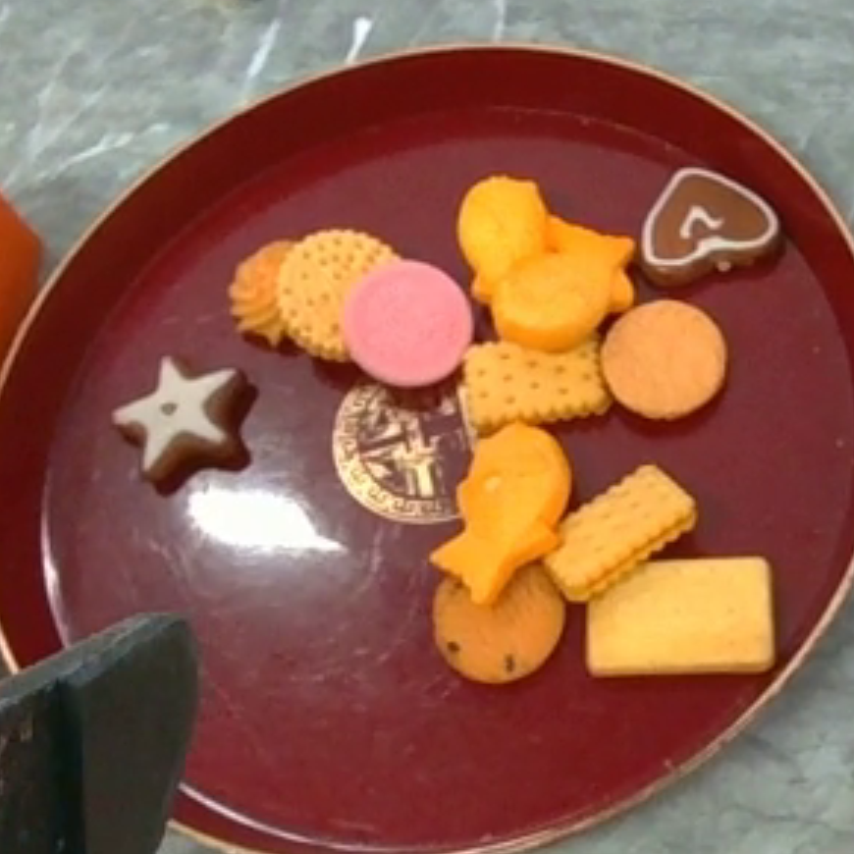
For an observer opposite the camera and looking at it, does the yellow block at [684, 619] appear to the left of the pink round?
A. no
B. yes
B.
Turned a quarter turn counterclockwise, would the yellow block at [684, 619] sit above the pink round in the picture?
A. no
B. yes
B.
